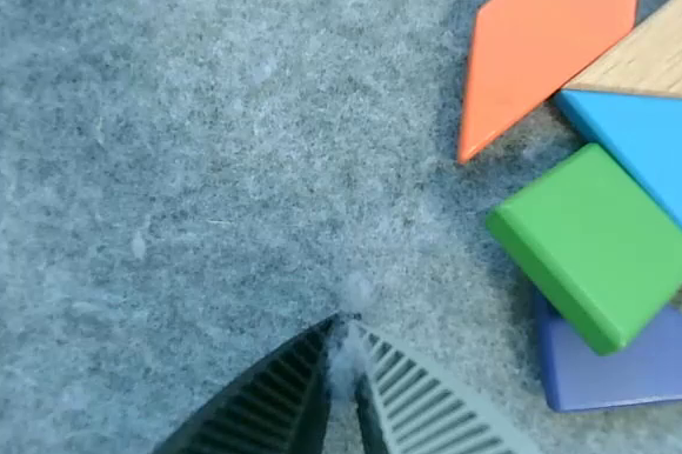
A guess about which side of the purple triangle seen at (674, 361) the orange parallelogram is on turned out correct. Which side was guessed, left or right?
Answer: left
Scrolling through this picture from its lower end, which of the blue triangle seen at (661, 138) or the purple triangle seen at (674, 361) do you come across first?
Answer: the purple triangle
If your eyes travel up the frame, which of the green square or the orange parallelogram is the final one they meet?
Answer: the orange parallelogram
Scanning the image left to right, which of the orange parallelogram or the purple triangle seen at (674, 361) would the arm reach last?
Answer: the purple triangle
